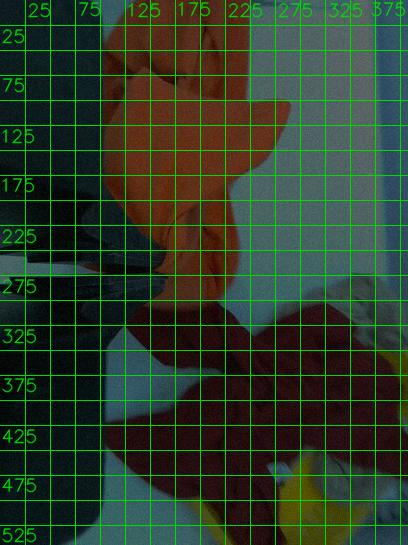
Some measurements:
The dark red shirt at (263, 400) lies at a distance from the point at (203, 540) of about 21.2 cm.
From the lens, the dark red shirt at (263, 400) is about 40.2 cm away.
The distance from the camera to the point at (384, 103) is 61.2 cm.
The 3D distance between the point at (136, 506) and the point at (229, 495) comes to 11.6 cm.
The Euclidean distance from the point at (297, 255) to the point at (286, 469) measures 30.2 cm.
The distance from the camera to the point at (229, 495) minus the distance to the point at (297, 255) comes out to -12.8 cm.
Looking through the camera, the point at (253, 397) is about 39.0 cm away.
